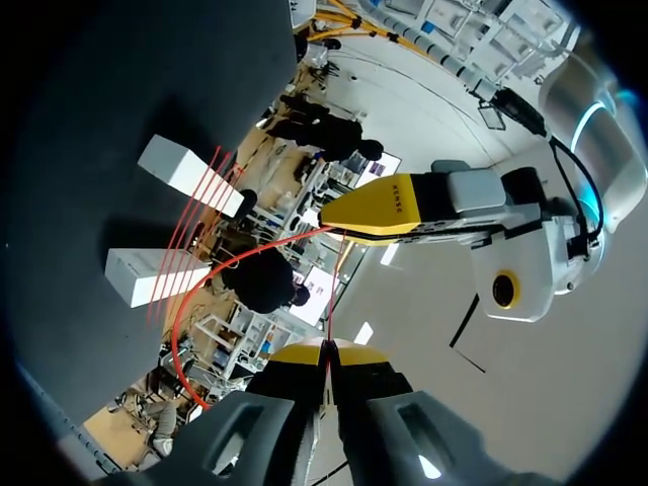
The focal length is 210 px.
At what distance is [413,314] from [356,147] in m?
2.220

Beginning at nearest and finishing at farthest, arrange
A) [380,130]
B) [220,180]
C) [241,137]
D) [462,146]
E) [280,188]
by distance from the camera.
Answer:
[220,180] < [241,137] < [462,146] < [380,130] < [280,188]

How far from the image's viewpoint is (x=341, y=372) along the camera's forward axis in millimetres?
68

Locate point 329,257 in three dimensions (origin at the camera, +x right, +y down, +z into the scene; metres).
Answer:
(0.008, 0.285, 6.191)

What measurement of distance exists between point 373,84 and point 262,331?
5021 millimetres

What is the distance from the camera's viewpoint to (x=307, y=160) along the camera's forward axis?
12.782ft

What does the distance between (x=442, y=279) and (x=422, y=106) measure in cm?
220.6

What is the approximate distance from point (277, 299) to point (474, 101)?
8.921 ft

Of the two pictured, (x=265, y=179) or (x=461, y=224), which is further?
(x=265, y=179)

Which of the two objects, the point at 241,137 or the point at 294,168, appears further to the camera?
the point at 294,168

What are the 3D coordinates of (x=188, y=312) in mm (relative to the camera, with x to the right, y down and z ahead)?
(-1818, 835, 2240)

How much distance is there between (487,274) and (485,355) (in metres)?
1.753

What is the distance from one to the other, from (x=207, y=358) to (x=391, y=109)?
593.6 cm

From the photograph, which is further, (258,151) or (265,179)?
(265,179)

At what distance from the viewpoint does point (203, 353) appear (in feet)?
11.283

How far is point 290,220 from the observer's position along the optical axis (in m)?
1.945

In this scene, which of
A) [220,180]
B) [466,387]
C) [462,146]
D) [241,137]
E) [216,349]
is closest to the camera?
[220,180]

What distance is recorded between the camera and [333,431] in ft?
7.897

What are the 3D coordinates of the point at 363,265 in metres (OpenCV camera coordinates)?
(1.050, 0.542, 6.398)

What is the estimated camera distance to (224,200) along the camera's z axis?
1.398 feet

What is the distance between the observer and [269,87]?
456 millimetres

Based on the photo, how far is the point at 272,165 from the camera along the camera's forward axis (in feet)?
8.113

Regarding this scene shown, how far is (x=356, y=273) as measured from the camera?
6389 mm
